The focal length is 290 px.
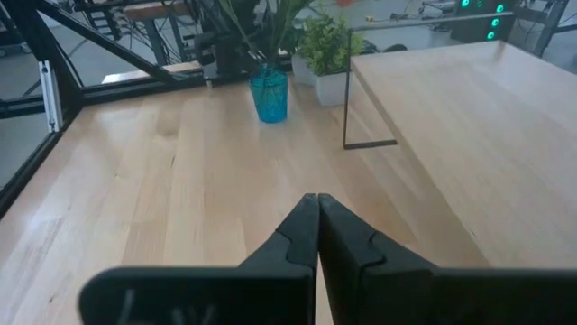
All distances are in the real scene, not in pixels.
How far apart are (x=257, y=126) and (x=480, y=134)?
1.233ft

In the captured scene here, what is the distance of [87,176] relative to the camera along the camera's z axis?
461 mm

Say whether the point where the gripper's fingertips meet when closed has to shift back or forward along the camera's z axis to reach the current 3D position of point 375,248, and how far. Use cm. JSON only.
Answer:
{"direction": "back", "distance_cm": 4.4}

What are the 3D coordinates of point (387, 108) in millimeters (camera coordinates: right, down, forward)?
(90, -46, 264)

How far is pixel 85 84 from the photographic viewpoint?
2.257ft

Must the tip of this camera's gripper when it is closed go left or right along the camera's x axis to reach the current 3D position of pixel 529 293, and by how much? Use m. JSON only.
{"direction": "right", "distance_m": 0.018}

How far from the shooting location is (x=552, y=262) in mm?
136

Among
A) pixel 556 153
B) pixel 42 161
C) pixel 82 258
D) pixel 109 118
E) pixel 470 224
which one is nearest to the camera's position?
pixel 470 224

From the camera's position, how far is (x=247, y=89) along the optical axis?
2.168 ft

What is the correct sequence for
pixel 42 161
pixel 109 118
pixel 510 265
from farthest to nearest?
pixel 109 118, pixel 42 161, pixel 510 265

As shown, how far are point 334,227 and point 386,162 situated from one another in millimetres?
375

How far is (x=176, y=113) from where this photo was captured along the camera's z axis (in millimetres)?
599

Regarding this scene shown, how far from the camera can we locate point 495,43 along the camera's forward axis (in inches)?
14.23

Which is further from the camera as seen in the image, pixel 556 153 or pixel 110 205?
pixel 110 205

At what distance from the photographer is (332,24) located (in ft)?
1.656

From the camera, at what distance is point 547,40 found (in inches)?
93.54

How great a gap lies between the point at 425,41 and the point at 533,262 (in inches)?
14.18

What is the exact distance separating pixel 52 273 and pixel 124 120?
13.74 inches

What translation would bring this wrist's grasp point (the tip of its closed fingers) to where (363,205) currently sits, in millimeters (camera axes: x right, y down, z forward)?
(85, 38, 259)

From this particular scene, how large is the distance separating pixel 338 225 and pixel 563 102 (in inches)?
11.16

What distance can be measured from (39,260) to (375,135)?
0.486 m

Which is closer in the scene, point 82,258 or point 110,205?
point 82,258

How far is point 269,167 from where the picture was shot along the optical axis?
17.36 inches

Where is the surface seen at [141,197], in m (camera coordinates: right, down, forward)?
(-0.207, 0.053, 0.413)

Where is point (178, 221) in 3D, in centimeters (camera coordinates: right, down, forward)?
(-13.8, 7.8, 37.0)

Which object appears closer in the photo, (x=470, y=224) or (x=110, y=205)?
(x=470, y=224)

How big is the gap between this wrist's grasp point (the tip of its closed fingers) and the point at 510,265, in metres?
0.104
